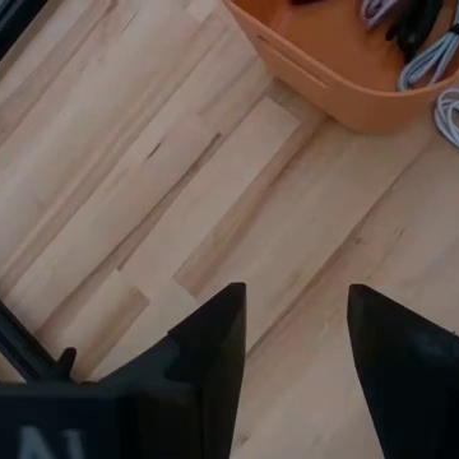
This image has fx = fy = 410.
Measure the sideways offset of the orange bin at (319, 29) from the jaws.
Something like 3.8 cm to the right.
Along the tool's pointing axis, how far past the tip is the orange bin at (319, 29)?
That'd be 30.7 cm.
